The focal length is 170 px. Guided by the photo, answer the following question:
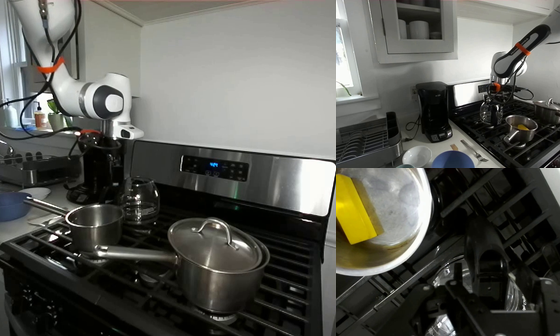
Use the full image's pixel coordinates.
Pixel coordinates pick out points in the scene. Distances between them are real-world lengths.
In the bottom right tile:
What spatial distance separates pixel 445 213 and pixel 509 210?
11.6cm

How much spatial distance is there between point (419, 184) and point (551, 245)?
0.22m

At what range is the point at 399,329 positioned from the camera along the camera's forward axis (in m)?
0.08

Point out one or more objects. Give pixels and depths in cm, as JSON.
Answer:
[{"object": "yellow block", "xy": [348, 210], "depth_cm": 22.3}]

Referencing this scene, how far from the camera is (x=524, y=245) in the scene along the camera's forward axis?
0.32 meters

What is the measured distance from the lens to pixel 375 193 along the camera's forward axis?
246 mm

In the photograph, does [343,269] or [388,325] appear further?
[343,269]

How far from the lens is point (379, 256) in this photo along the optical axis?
231mm

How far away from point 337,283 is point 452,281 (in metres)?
0.28

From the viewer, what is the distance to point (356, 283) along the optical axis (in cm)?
28.9

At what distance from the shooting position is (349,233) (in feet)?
0.74

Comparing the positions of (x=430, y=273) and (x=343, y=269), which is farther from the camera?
(x=430, y=273)

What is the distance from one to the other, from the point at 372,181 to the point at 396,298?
0.21 metres

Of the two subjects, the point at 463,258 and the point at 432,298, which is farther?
the point at 463,258

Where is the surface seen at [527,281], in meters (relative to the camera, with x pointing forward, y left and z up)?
(0.139, -0.067, -0.024)

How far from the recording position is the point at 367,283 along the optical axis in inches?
12.81

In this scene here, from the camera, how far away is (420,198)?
0.815 feet

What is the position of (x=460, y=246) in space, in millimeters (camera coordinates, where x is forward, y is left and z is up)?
(276, -21, 9)
